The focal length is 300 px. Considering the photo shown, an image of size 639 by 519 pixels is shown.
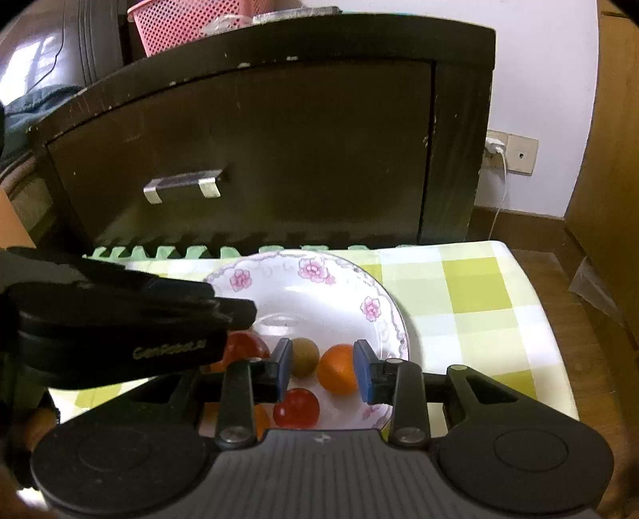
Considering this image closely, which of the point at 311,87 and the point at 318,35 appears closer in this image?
the point at 318,35

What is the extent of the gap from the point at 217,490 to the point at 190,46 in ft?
0.89

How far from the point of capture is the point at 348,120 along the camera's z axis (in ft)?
0.69

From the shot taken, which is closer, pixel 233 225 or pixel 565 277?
pixel 233 225

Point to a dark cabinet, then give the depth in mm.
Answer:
[280,152], 238 mm

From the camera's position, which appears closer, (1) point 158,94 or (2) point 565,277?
(1) point 158,94

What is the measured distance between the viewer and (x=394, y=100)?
0.631 feet

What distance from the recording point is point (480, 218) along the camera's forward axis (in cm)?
67.0

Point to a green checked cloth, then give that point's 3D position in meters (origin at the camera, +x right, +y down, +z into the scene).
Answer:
[475, 292], at (0.133, 0.012, 0.233)

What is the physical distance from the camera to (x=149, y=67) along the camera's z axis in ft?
0.59

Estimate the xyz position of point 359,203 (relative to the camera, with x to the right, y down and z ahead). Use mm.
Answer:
(34, -67, 263)

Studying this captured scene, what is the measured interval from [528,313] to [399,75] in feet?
0.71

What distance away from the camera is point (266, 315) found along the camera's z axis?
240mm

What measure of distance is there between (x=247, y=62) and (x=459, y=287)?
0.26 meters

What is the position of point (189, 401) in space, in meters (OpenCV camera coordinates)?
(-0.036, 0.033, 0.070)

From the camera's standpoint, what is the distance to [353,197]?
0.851 feet

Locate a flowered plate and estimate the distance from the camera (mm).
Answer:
(383, 315), 203 mm

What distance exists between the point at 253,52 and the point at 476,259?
0.26 meters

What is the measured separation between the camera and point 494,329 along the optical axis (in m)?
0.21

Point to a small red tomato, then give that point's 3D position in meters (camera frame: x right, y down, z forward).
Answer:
[296,407], at (-0.015, 0.077, 0.164)

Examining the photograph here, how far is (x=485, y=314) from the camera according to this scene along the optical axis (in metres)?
0.22
